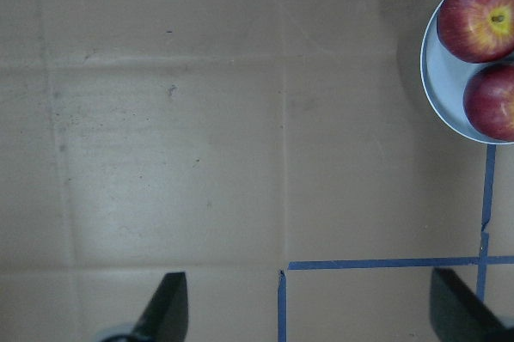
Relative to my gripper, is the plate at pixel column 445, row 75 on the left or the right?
Right.
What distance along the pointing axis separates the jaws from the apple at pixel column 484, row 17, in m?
0.210 metres.
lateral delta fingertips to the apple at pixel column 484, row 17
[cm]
17.0 centimetres to the right.
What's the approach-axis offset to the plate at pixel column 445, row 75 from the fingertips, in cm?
27.5 centimetres.
